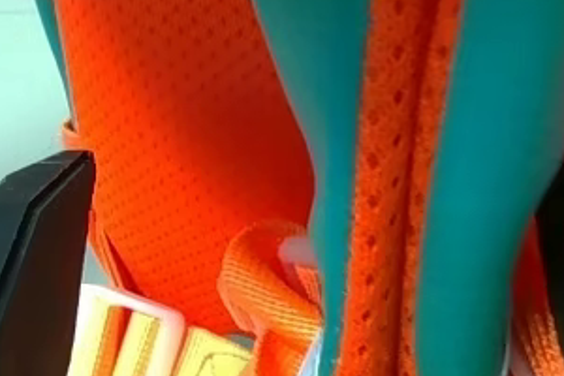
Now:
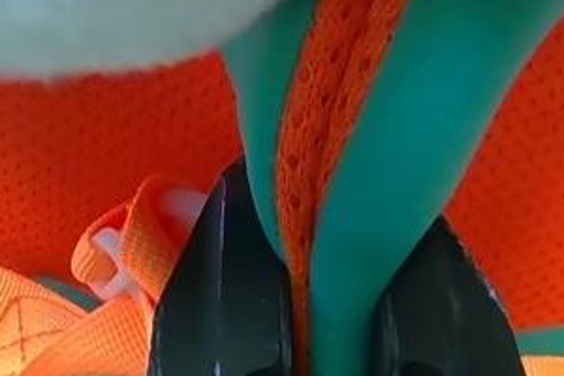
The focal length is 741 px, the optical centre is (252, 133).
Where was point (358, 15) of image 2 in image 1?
moved
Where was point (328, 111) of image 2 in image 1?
moved
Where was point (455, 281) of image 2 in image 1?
on the gripper
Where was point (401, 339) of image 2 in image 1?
on the gripper
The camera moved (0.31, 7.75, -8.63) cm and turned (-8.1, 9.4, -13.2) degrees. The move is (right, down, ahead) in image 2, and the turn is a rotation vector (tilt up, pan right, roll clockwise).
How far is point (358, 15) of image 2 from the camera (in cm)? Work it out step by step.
Same point in image 1: it moved, so can't triangulate
Estimated depth ≈ 7.6 cm
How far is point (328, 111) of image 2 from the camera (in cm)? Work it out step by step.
Same point in image 1: it moved, so can't triangulate
Estimated depth ≈ 8.1 cm
